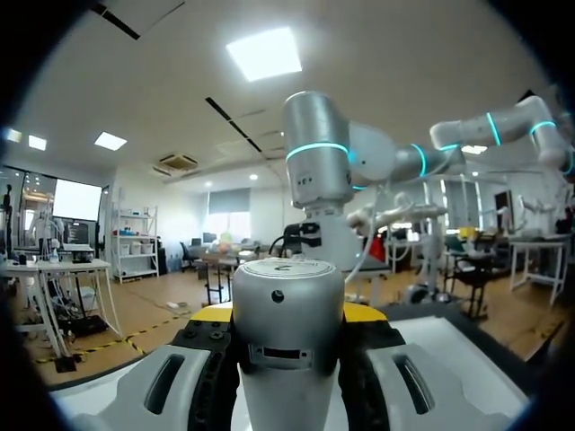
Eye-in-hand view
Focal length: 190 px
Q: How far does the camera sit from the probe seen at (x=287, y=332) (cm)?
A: Approximately 6.7 cm.
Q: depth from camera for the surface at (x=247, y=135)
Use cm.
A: Depth: 282.3 cm.
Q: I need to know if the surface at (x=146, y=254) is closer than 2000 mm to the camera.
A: no
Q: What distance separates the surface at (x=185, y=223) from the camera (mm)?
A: I'd estimate 5128 mm.
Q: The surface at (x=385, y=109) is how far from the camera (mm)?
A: Roughly 2033 mm.
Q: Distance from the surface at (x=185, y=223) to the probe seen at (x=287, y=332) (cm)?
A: Estimated: 599.7 cm.
